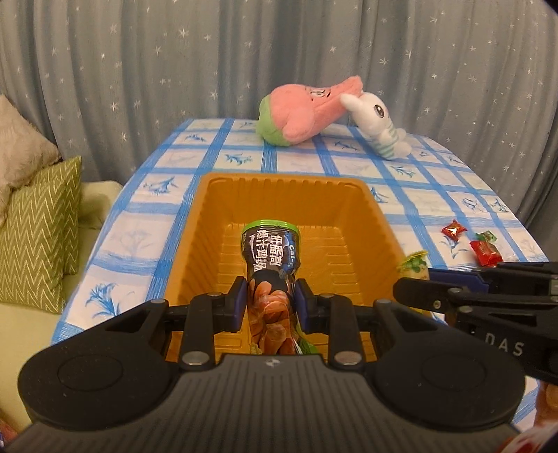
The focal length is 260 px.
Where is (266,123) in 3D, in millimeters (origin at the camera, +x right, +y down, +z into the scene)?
(-10, -200, 511)

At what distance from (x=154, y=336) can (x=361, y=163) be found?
0.53 m

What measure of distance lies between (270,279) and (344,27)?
691 mm

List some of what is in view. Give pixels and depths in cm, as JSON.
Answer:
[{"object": "white rabbit plush", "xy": [380, 125], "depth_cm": 48.1}, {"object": "orange plastic tray", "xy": [380, 223], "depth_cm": 27.0}, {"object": "pink plush", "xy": [303, 112], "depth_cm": 47.9}, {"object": "cloth", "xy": [436, 195], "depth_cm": 44.2}]

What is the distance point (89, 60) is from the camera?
58.2 cm

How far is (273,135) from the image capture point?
1.695 feet

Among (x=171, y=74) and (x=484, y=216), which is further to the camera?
(x=171, y=74)

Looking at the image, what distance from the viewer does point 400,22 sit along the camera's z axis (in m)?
0.52

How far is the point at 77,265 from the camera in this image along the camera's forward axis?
0.66 metres

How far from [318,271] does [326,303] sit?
20.0 cm

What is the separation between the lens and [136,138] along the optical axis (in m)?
0.77

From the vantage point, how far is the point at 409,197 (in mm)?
430

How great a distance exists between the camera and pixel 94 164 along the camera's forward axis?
849 millimetres

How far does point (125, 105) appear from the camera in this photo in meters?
0.68

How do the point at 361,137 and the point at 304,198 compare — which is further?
the point at 361,137

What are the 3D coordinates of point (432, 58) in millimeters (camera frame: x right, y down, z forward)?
(531, -536, 611)

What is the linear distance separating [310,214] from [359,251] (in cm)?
8.6

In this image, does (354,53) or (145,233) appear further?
(354,53)
